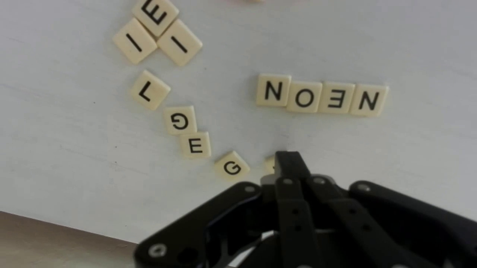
(1) Width across the row spelling NEON at (327, 97), please. Answer in m. Tell me briefly.
Solution: Roughly 0.018 metres.
(2) What would a ruler say the row spelling NEON at (327, 97) is, lengthwise? Answer in m. Tell me briefly.
Solution: About 0.076 metres.
